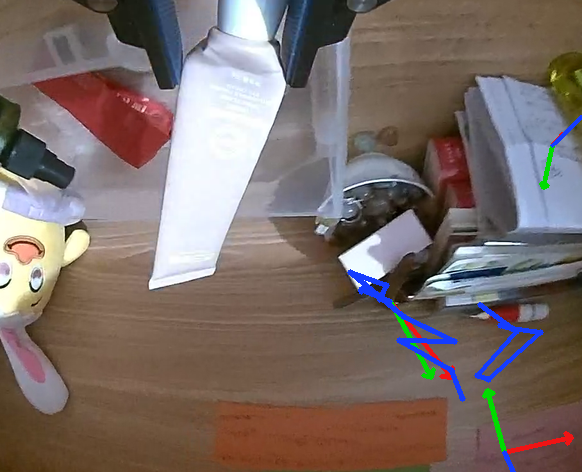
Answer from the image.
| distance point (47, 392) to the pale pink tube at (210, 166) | 36.6 centimetres |
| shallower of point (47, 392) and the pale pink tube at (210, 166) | The pale pink tube at (210, 166) |
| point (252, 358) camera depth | 36.4 centimetres |
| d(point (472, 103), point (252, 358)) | 29.4 centimetres |
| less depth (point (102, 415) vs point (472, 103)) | Point (472, 103) |
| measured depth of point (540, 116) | 24.9 centimetres |
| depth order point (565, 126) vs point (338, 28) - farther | Point (565, 126) |
